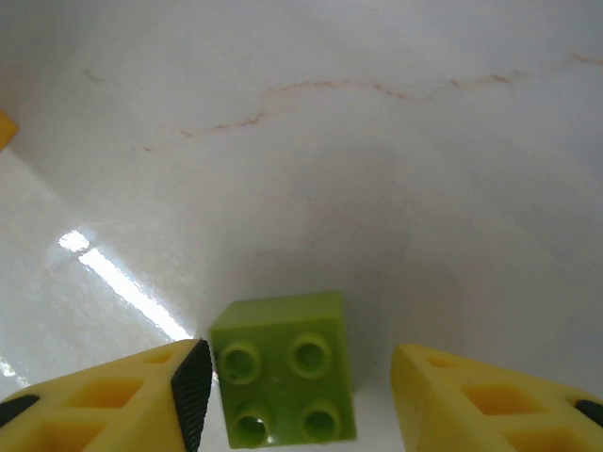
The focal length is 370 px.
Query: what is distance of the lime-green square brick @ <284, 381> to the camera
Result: approximately 0.086 metres
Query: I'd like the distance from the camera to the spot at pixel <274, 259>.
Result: approximately 0.102 metres
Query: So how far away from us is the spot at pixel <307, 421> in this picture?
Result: approximately 0.086 metres
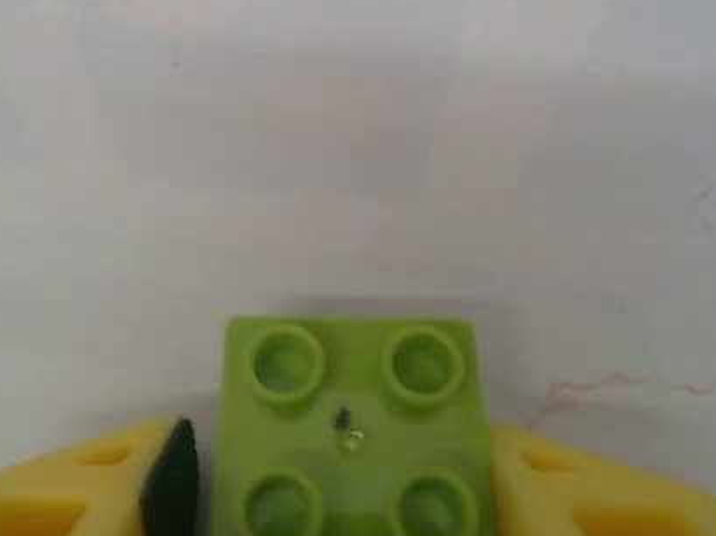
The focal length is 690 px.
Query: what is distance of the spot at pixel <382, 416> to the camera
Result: approximately 0.083 metres
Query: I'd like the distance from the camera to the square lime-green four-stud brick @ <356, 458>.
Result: approximately 0.081 metres
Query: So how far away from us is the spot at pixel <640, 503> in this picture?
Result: approximately 0.075 metres
